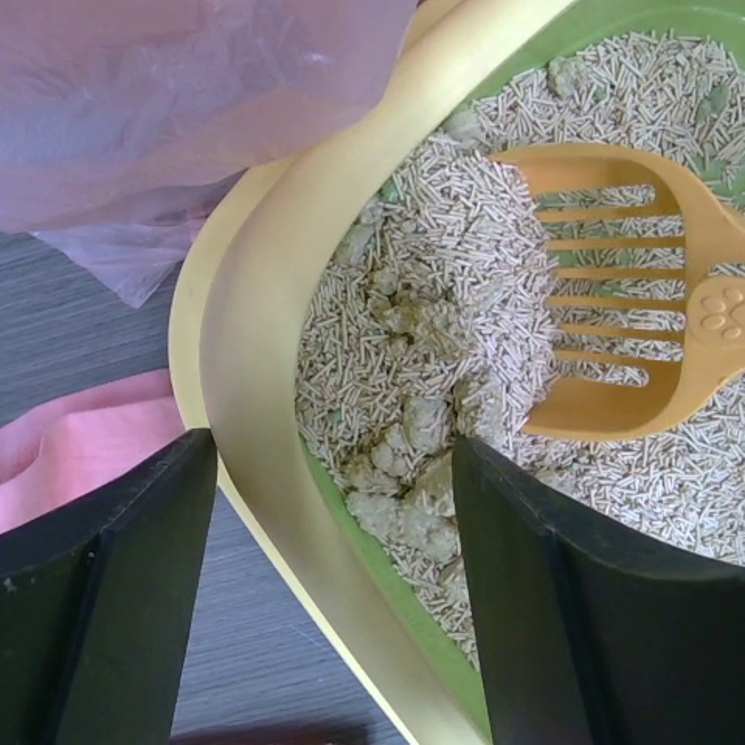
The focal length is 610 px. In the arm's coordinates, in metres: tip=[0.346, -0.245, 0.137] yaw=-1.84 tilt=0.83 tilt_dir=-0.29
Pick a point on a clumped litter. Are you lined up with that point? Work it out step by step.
Clumped litter: pixel (429, 332)
Where the gripper would land if it went straight down: (331, 407)
Error right in the picture ≈ 0.036 m
Error up in the picture ≈ 0.030 m
Picture right, in the arm's axes = (cos(yaw), sin(yaw)) = (cos(-1.84), sin(-1.84)) = (-0.266, -0.964)
Picture up, in the arm's axes = (-sin(yaw), cos(yaw)) = (0.964, -0.266)
Move = error right × picture right + error up × picture up = 0.036 × (-0.266, -0.964) + 0.030 × (0.964, -0.266) = (0.019, -0.043) m
Goal = tip + move = (0.346, -0.245) + (0.019, -0.043) = (0.365, -0.288) m
Distance to move = √(0.019² + (-0.043)²) = 0.047 m
Lined up (within 0.02 m)? 0.047 ≥ 0.02, so no
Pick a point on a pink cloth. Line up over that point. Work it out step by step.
Pink cloth: pixel (73, 443)
Where the gripper would land if it went straight down: (331, 407)
Error right in the picture ≈ -0.104 m
Error up in the picture ≈ -0.016 m
Picture right, in the arm's axes = (cos(yaw), sin(yaw)) = (cos(-1.84), sin(-1.84)) = (-0.266, -0.964)
Picture up, in the arm's axes = (-sin(yaw), cos(yaw)) = (0.964, -0.266)
Move = error right × picture right + error up × picture up = -0.104 × (-0.266, -0.964) + (-0.016) × (0.964, -0.266) = (0.012, 0.105) m
Goal = tip + move = (0.346, -0.245) + (0.012, 0.105) = (0.358, -0.140) m
Distance to move = √(0.012² + 0.105²) = 0.106 m
Already lined up (within 0.02 m)? 0.106 ≥ 0.02, so no
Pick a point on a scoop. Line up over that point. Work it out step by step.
Scoop: pixel (742, 322)
Where the gripper would land if it went straight down: (331, 407)
Error right in the picture ≈ 0.112 m
Error up in the picture ≈ 0.032 m
Picture right, in the arm's axes = (cos(yaw), sin(yaw)) = (cos(-1.84), sin(-1.84)) = (-0.266, -0.964)
Picture up, in the arm's axes = (-sin(yaw), cos(yaw)) = (0.964, -0.266)
Move = error right × picture right + error up × picture up = 0.112 × (-0.266, -0.964) + 0.032 × (0.964, -0.266) = (0.001, -0.116) m
Goal = tip + move = (0.346, -0.245) + (0.001, -0.116) = (0.347, -0.361) m
Distance to move = √(0.001² + (-0.116)²) = 0.116 m
Already lined up (within 0.02 m)? 0.116 ≥ 0.02, so no
